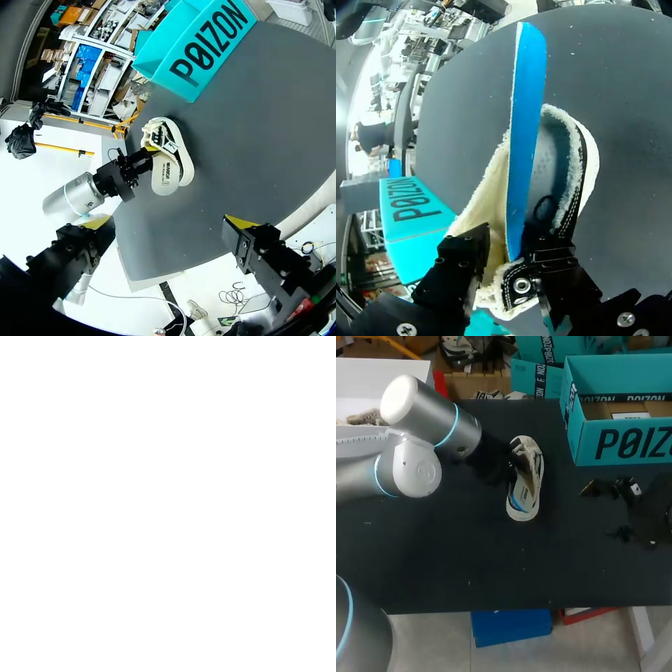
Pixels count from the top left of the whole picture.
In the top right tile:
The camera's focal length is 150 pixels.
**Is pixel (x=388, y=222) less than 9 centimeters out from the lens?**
No.

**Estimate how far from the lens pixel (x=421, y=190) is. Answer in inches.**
14.8 inches.

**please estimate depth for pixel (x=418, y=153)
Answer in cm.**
48.6 centimeters.

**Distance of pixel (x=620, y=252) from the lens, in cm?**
8.9 centimeters.

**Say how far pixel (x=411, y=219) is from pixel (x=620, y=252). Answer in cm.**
31.3 centimeters.

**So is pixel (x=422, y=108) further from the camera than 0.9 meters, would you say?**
No.

